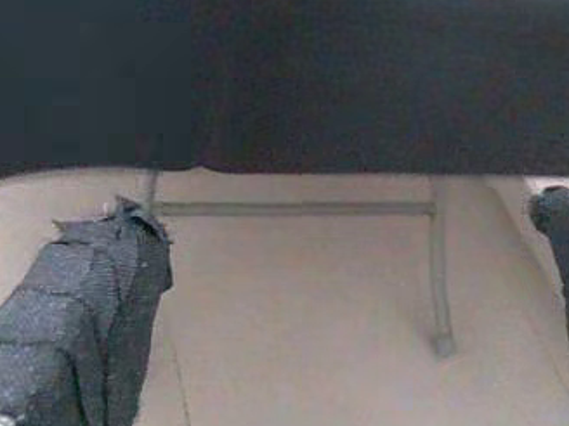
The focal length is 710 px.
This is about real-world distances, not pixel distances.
**I'm wondering how far pixel (x=32, y=345) is from pixel (x=108, y=425).**
roughly 1.7 centimeters

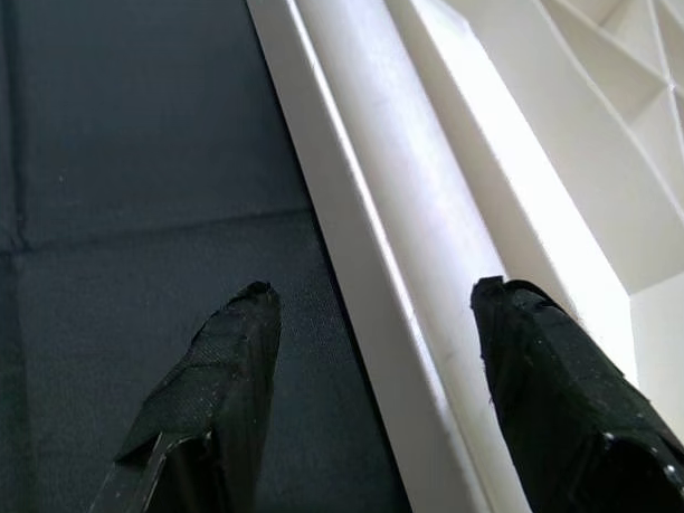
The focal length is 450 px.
**I'm wondering how far pixel (x=450, y=471) is from pixel (x=237, y=388).**
roughly 6.9 centimeters

